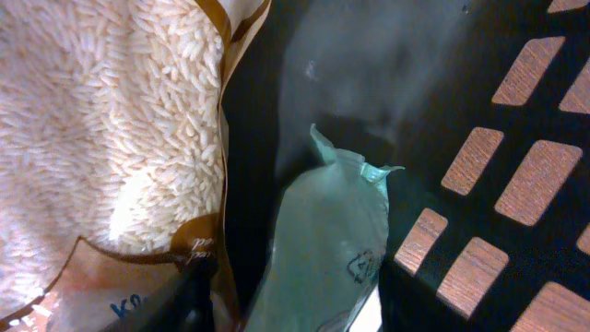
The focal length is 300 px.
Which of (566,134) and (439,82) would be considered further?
(439,82)

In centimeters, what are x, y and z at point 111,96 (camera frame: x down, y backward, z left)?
(-2.0, -8.3, 5.2)

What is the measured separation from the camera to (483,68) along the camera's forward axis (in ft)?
0.39

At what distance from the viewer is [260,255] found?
12.8cm

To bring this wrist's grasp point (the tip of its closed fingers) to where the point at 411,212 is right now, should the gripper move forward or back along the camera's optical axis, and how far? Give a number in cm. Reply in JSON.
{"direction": "forward", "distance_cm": 2.7}

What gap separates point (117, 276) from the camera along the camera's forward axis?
3.63 inches

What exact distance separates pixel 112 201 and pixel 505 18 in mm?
155

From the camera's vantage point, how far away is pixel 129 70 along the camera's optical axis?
82 mm

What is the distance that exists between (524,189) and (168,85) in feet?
0.36

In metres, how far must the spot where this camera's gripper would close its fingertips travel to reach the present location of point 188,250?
0.03

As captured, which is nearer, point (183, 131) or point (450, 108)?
point (183, 131)

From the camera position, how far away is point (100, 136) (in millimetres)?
86

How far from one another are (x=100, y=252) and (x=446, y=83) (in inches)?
5.50

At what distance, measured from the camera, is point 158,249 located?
0.305ft

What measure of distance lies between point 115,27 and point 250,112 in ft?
0.16

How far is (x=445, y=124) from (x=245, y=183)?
0.09 m

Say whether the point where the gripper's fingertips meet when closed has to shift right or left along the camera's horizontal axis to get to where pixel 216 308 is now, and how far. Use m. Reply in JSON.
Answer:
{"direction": "left", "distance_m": 0.025}

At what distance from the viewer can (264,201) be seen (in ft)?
0.40

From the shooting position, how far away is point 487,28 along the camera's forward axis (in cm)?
11.8

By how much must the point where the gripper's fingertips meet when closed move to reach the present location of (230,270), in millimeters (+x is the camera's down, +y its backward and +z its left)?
(3, -9, 22)

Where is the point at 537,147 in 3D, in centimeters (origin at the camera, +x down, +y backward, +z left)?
(-0.6, -9.3, -7.6)

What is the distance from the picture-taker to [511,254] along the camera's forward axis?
0.09 metres

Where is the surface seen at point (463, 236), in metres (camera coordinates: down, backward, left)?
(0.024, -0.101, -0.057)

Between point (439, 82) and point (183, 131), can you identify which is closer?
point (183, 131)

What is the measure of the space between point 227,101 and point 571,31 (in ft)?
0.39
